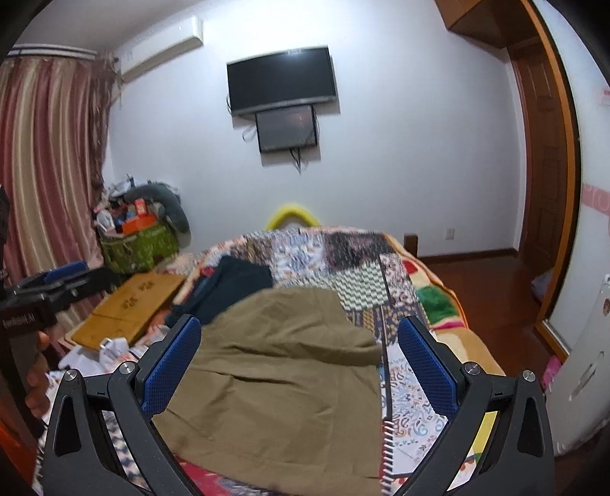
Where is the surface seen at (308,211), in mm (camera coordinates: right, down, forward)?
(71, -299, 1688)

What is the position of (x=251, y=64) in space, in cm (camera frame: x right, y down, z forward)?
(-32.3, -130.8, 122.7)

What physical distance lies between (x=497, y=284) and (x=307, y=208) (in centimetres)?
160.6

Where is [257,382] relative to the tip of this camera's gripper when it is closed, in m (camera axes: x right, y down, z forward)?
(-0.057, 0.143, 0.160)

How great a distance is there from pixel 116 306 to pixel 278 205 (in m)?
1.263

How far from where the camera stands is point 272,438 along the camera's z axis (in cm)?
20.8

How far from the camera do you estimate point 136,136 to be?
152.8 centimetres

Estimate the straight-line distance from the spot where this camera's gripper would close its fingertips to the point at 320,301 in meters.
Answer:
0.447

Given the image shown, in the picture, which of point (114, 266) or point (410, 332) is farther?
point (114, 266)

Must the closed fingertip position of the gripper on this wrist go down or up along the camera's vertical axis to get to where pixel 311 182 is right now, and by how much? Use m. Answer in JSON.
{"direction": "up", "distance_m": 0.528}

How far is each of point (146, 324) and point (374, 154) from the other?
1.621 metres

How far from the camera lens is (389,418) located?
25.7 cm

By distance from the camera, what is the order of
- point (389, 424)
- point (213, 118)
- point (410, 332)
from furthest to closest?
point (213, 118) > point (389, 424) > point (410, 332)

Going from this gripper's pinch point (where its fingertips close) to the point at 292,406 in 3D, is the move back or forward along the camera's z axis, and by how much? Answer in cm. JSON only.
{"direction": "forward", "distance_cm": 12.9}

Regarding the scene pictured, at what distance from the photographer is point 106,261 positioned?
1.482m

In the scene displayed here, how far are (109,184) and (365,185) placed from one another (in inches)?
88.39

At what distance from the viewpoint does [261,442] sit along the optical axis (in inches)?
7.87

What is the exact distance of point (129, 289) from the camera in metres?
0.848

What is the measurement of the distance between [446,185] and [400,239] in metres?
0.577

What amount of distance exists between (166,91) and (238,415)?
2.161 meters

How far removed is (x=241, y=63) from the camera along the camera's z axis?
4.022ft

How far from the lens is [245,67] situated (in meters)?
1.239

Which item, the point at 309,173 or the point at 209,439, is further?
the point at 309,173

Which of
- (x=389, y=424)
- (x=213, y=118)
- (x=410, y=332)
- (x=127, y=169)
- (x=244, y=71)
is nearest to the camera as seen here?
(x=410, y=332)

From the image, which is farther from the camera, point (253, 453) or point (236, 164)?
point (236, 164)

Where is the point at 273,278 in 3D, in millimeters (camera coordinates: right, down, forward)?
(-87, 87, 815)

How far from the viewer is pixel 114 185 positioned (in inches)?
60.17
